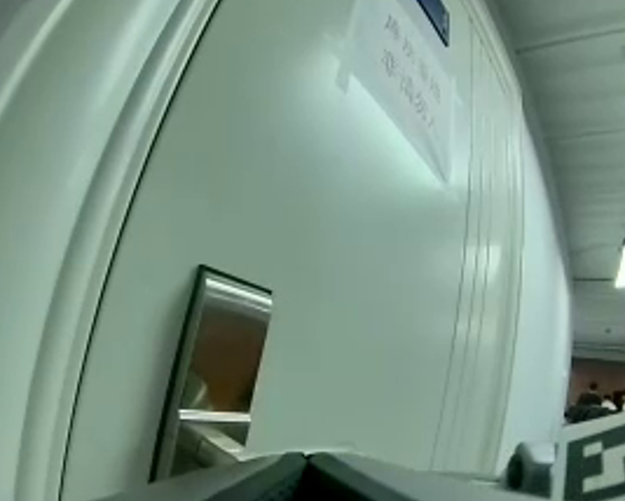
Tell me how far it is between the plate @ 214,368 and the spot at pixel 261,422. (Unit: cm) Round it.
8 cm
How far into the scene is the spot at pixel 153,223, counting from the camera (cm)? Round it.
22 cm
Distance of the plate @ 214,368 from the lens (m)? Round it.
0.23 m
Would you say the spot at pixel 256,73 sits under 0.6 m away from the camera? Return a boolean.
true
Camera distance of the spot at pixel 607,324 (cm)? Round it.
362 cm
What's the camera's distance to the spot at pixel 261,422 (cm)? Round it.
28 cm
